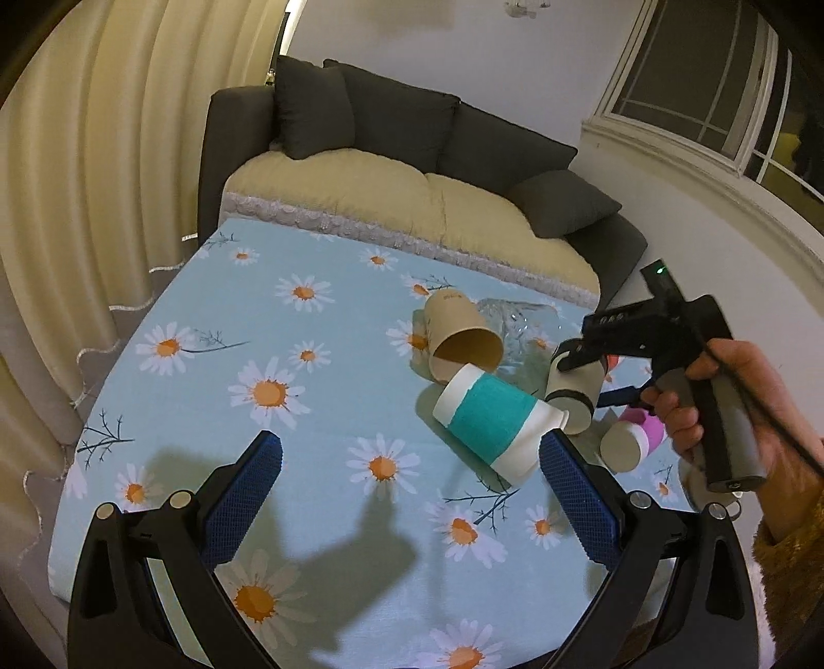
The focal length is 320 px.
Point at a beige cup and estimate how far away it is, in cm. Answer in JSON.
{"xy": [462, 342], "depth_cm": 30.0}
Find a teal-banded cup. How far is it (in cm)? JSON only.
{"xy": [502, 423], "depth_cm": 21.5}
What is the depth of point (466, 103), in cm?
99.6
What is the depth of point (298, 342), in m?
0.275
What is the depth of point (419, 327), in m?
0.349
